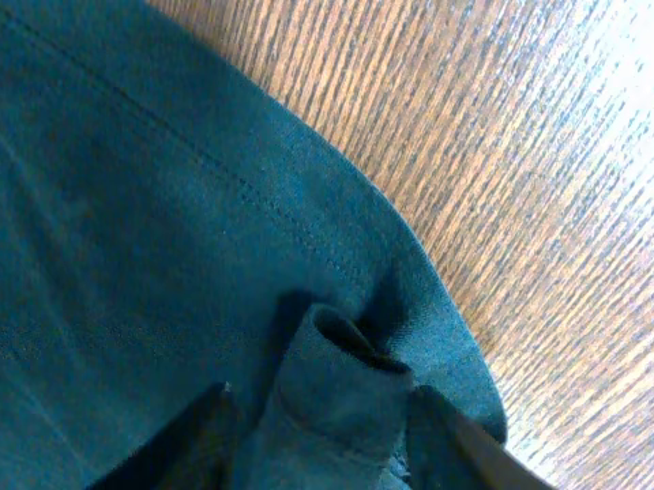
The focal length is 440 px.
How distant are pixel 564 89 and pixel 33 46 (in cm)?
12.7

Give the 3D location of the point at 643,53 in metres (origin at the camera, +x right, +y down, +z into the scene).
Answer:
(0.060, -0.037, 0.084)

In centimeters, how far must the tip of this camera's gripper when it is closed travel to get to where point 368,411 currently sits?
1.1

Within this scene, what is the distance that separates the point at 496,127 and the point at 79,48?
0.335 ft

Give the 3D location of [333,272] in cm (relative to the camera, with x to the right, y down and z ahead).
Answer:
(0.2, 0.7, 11.2)

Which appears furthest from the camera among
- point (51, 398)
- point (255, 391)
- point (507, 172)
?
point (51, 398)

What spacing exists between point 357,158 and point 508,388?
7.3 cm

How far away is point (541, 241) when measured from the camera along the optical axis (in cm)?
10.2

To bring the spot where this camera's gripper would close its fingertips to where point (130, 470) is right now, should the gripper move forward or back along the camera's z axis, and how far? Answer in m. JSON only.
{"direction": "back", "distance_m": 0.037}

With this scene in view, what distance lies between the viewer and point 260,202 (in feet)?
0.363

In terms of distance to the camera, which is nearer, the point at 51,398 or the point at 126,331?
the point at 126,331

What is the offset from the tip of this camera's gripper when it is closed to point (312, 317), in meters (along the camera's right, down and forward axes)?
(-0.002, -0.017, 0.012)

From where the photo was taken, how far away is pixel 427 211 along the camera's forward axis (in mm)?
105

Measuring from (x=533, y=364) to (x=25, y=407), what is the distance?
0.179 metres

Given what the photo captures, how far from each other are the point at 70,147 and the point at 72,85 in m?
0.017

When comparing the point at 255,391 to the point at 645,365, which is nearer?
the point at 645,365

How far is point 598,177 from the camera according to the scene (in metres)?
0.094

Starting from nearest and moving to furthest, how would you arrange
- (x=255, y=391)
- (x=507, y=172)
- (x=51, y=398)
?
1. (x=507, y=172)
2. (x=255, y=391)
3. (x=51, y=398)

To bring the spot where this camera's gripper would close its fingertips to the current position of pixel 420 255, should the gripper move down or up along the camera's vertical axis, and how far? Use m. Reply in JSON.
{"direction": "up", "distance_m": 0.032}

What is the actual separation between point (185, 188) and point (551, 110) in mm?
88

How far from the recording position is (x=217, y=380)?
0.137 meters

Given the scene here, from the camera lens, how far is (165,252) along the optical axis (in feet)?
0.409

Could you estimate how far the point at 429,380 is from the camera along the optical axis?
0.361 ft

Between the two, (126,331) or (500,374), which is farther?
(126,331)

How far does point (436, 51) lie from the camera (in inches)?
3.63

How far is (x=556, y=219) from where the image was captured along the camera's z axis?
0.099m

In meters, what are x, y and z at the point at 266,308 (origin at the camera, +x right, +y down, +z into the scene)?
(-0.017, 0.017, 0.122)
